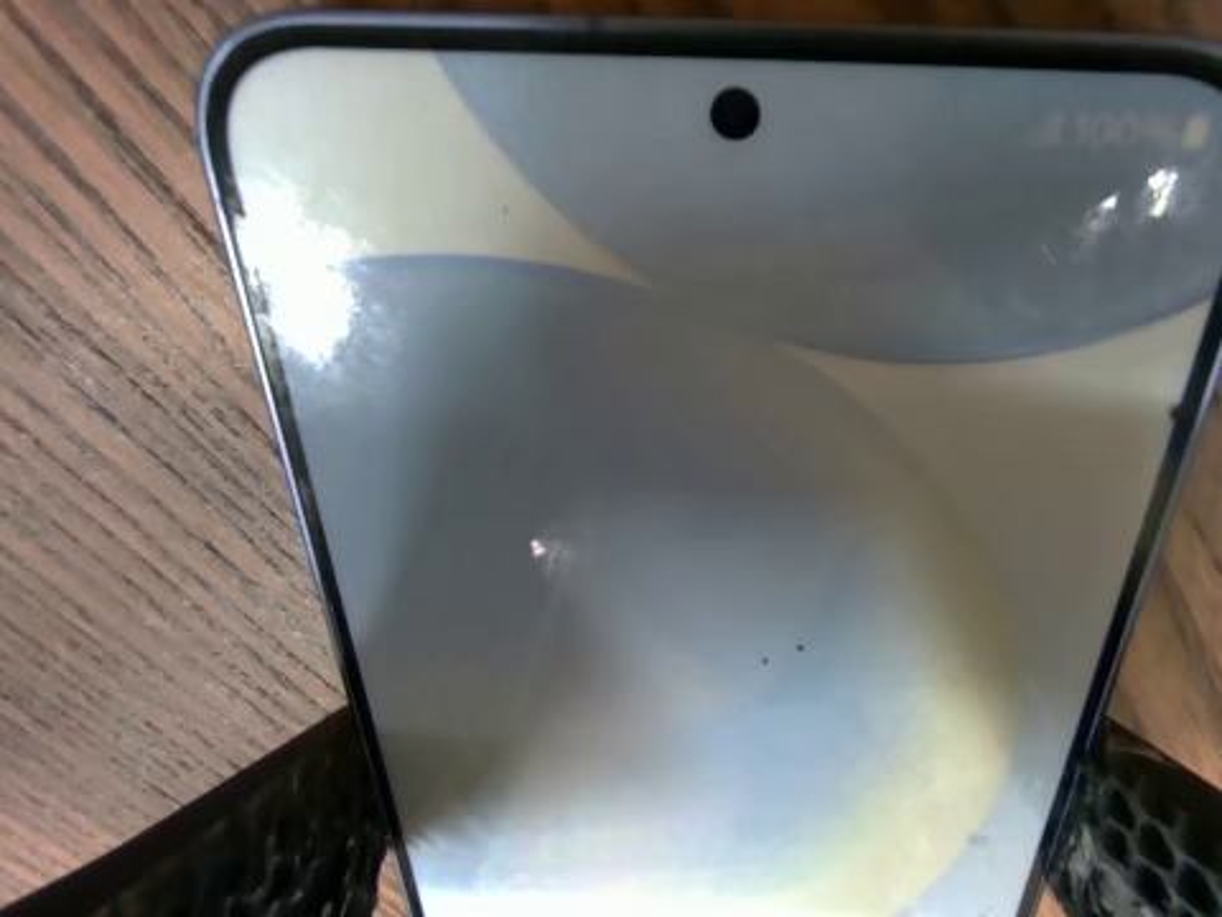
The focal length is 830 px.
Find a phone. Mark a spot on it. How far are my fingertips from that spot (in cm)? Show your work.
Where the fingertips would meet: at (727, 752), depth ≈ 9.5 cm
Phone: at (742, 306), depth ≈ 6.4 cm
Ahead = object depth − fingertip depth = 6.4 − 9.5 = -3.1 cm
Right of the fingertips ≈ 0.1 cm
Down from the fingertips ≈ -4.5 cm
Straight-line distance = √(ahead² + right² + down²) = √((-3.1)² + 0.1² + (-4.5)²) = 5.5 cm
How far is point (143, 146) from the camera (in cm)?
6.5
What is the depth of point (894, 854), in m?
0.091
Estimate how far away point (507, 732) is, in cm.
8.5
